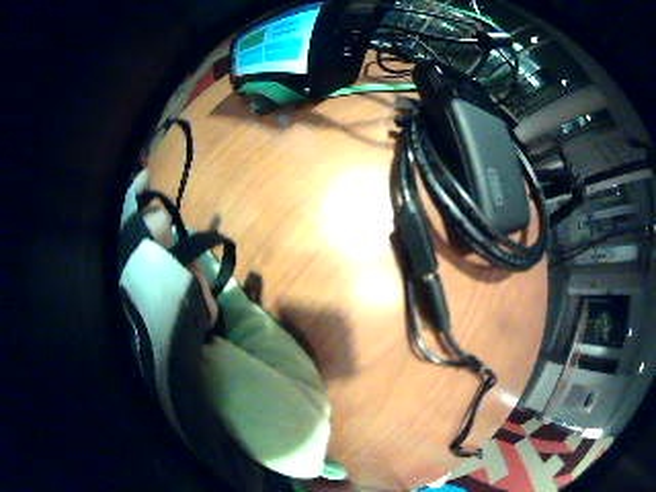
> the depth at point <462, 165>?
About 7.1 cm.
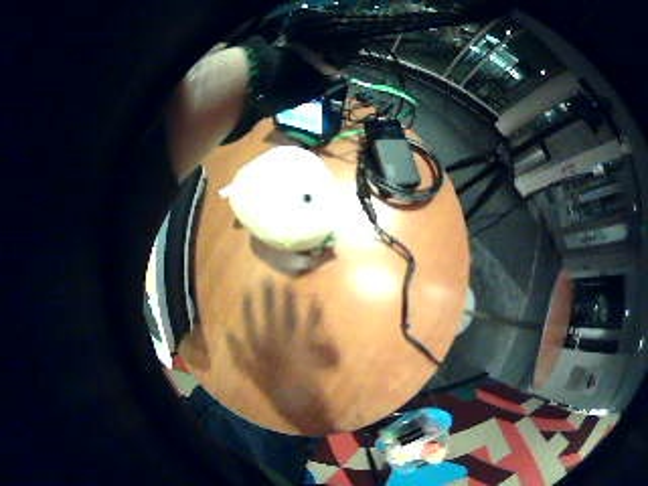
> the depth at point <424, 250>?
About 24.8 cm.
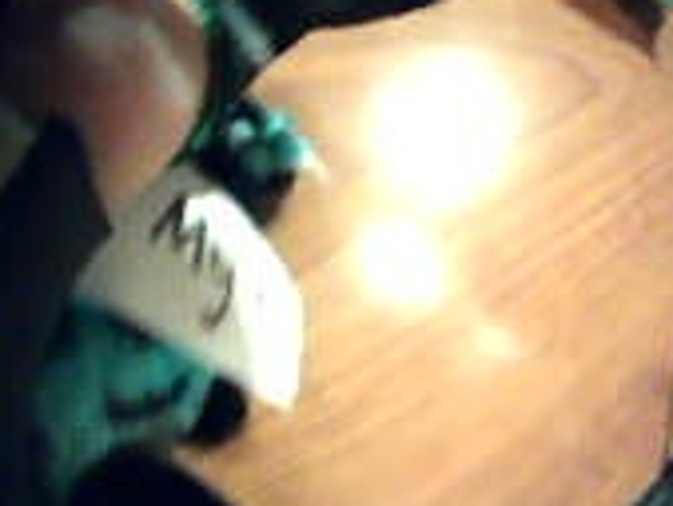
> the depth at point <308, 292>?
About 6.6 cm.
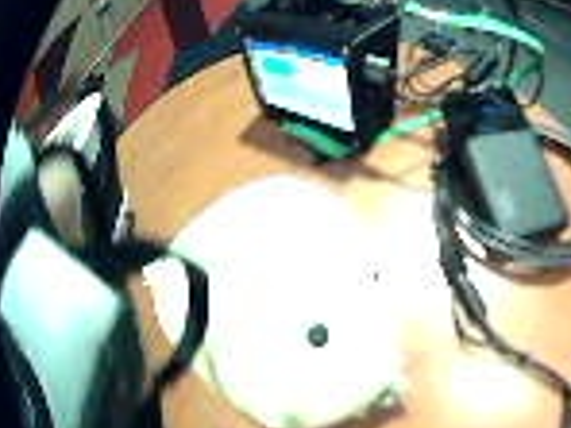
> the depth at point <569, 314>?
About 13.1 cm.
